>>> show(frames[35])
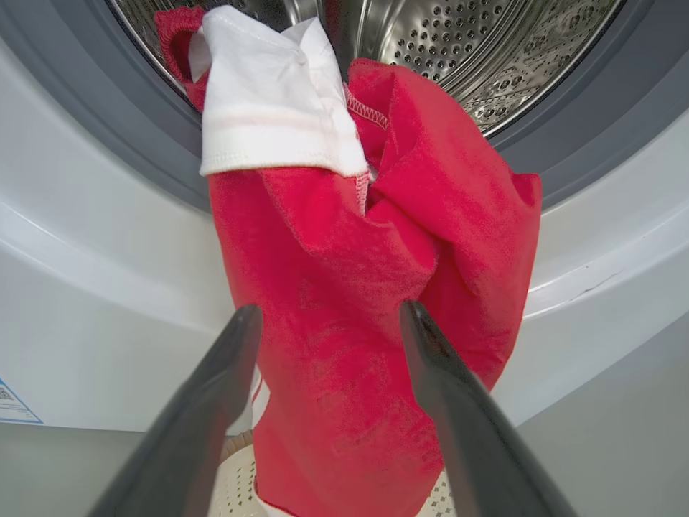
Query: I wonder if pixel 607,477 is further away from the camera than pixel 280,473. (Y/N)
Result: Y
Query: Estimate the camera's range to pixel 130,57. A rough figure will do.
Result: 175 mm from the camera.
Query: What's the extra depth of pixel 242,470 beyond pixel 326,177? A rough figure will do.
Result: About 174 mm further away.
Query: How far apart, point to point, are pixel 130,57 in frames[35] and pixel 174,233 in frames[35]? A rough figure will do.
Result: approx 94 mm
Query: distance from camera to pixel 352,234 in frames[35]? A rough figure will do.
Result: I'd estimate 127 mm.
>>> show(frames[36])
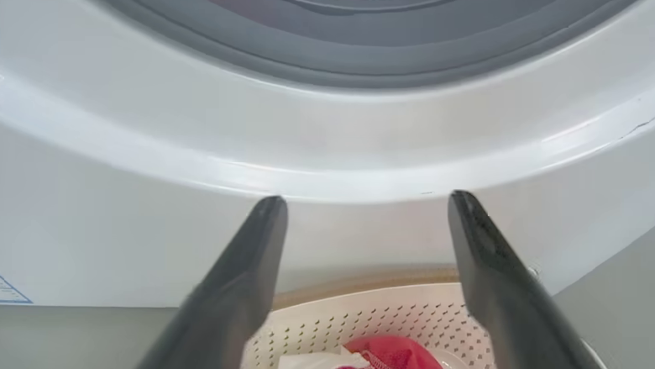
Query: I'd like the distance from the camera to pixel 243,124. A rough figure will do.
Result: That's 232 mm.
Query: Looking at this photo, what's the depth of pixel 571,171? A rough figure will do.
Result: 252 mm or so.
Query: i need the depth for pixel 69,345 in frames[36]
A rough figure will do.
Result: Roughly 409 mm.
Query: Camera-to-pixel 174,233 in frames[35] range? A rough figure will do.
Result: Pixel 174,233 in frames[35] sits about 195 mm away.
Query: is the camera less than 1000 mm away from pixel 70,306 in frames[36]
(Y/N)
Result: Y
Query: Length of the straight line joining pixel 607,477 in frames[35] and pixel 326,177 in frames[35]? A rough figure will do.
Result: I get 606 mm.
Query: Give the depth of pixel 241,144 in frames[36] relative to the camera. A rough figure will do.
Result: That's 244 mm.
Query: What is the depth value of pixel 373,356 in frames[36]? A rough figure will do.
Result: Looks like 334 mm.
